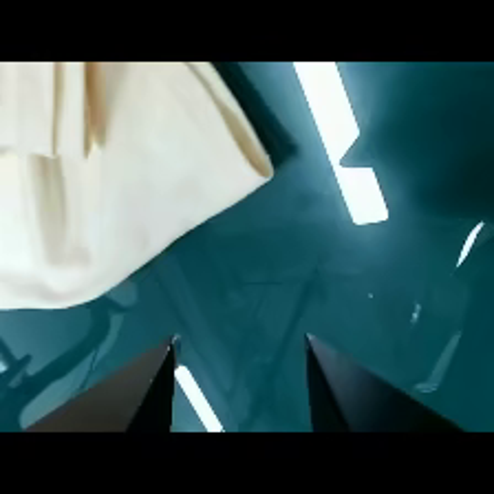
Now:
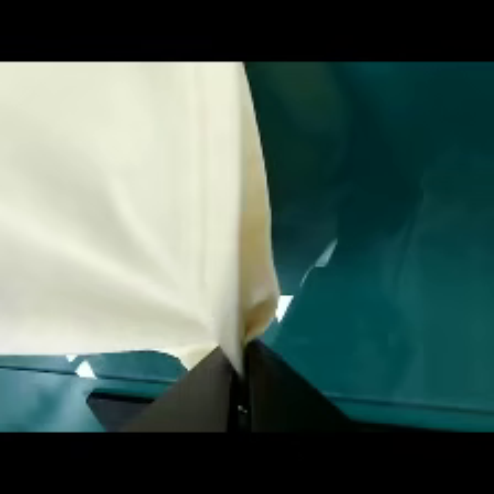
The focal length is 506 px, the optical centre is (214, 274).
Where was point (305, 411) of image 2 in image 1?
on the gripper
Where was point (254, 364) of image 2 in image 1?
on the gripper
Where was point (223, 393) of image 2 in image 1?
on the gripper
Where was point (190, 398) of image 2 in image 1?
on the gripper
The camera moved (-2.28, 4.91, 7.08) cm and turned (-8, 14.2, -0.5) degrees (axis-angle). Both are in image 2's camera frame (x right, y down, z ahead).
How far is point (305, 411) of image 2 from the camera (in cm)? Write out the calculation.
In image 1: it moves with the camera, so can't triangulate
Depth ≈ 11.0 cm
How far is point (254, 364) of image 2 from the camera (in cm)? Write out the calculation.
In image 1: it moves with the camera, so can't triangulate
Depth ≈ 14.1 cm
